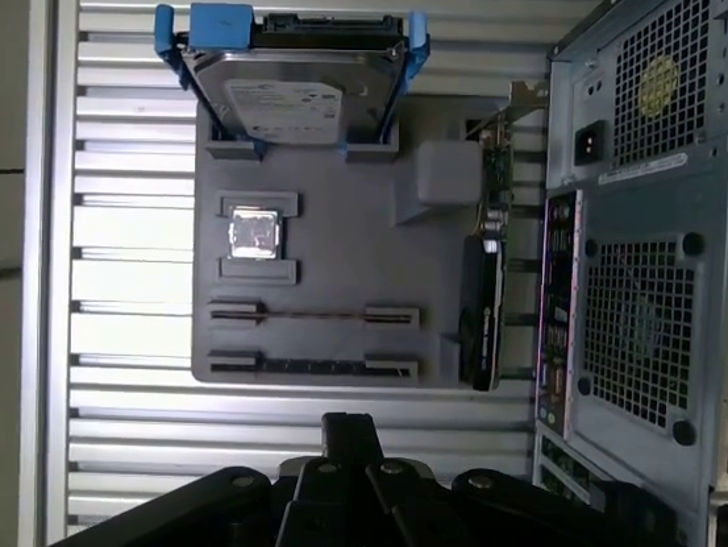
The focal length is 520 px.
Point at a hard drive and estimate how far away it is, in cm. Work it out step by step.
Position in the image: (282, 79)
Endpoints: (176, 73), (406, 84)
Size in pixels = sqrt((406 - 176)^2 + (84 - 73)^2) = 230 px
Real size: about 11.0 cm
Distance from the camera = focal length * real size / size in pixels = 520 * 11.0 / 230 = 24.9 cm
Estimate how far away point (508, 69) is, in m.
0.38
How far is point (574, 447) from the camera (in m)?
0.31
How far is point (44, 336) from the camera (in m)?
0.39
